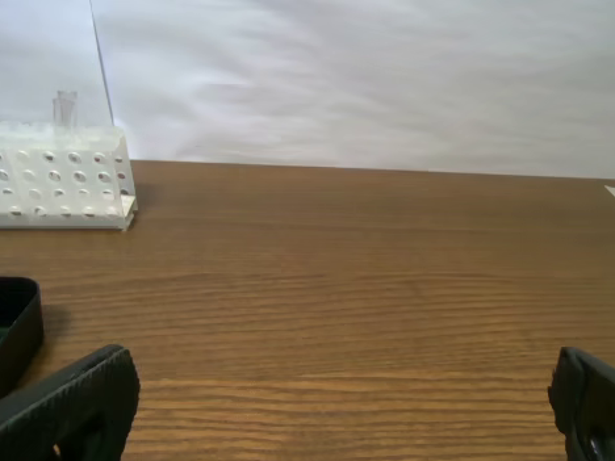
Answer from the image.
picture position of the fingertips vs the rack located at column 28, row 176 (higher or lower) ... lower
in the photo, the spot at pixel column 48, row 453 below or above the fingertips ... below
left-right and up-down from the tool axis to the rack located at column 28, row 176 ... left: 12 inches; down: 3 inches
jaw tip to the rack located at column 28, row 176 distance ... 18 inches
